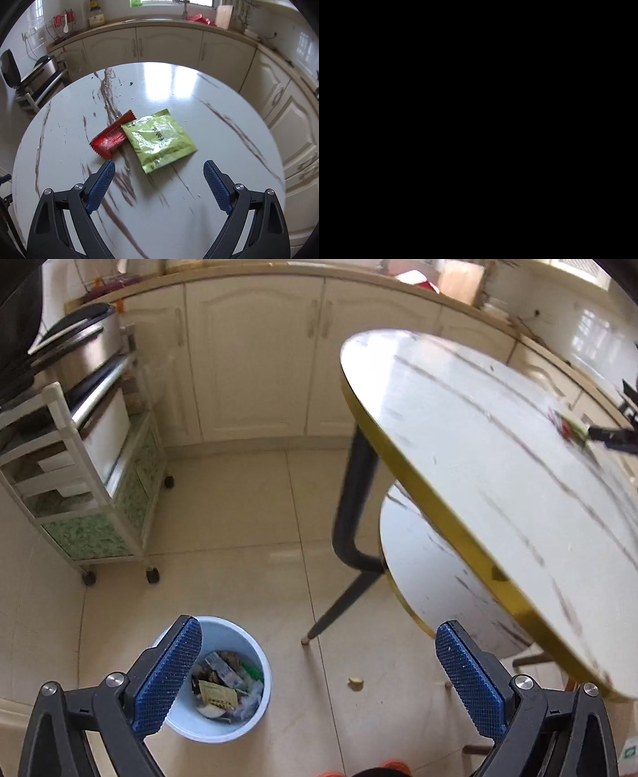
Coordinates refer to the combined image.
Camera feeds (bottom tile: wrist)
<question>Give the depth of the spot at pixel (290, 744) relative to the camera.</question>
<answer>0.589 m</answer>
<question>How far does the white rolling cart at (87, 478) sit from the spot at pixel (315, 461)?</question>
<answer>0.870 m</answer>
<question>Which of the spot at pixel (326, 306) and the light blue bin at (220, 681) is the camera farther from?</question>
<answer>The spot at pixel (326, 306)</answer>
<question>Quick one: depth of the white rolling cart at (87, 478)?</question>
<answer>0.503 m</answer>
